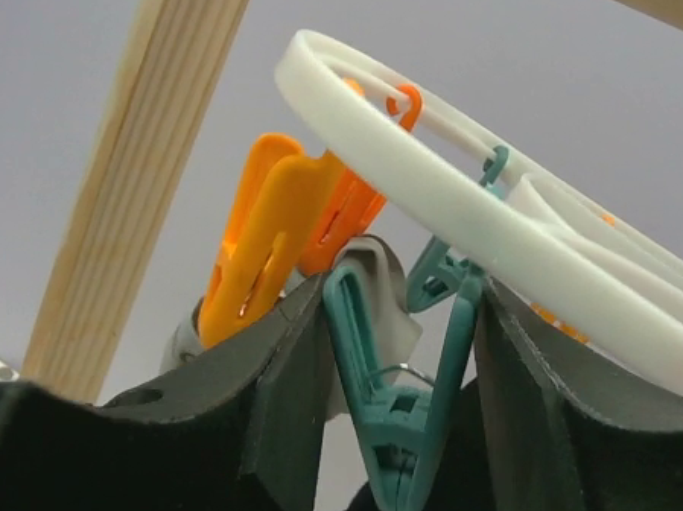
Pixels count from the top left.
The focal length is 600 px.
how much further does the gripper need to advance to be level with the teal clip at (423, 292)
11 millimetres
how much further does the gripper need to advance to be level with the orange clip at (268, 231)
7 millimetres
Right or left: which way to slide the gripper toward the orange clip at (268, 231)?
left
